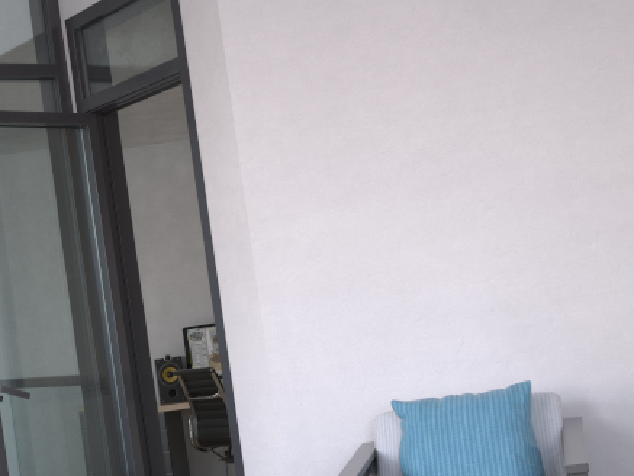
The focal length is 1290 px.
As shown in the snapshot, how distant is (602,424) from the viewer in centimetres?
466

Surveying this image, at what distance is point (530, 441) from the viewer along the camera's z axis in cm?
425

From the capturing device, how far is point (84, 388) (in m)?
5.43

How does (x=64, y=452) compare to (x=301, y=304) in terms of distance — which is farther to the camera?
(x=64, y=452)

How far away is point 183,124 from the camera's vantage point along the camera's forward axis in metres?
9.09

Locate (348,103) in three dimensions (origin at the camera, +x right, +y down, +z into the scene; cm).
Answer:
(12, -50, 481)

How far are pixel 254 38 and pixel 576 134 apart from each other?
125 cm

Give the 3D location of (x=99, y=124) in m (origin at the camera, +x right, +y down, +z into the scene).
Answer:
(-0.97, -0.51, 5.74)

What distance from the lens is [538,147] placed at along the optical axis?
4.73 m

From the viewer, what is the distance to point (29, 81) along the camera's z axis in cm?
569

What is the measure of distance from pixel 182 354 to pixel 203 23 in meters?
5.11

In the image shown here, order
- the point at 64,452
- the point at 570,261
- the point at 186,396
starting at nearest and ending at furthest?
the point at 570,261
the point at 64,452
the point at 186,396

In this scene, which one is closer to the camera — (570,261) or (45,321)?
(570,261)

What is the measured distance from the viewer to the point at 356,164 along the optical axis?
4.80m

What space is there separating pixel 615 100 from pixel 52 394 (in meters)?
2.53

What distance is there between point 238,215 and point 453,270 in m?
0.84

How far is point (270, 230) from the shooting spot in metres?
4.82

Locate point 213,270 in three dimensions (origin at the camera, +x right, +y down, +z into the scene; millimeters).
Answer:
(-403, 128, 5025)

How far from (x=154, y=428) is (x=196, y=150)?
1.39 metres

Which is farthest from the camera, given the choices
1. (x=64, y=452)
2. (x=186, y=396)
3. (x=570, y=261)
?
(x=186, y=396)

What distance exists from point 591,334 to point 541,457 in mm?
566

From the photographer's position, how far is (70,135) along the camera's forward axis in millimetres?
5573

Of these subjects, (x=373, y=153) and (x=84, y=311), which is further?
(x=84, y=311)
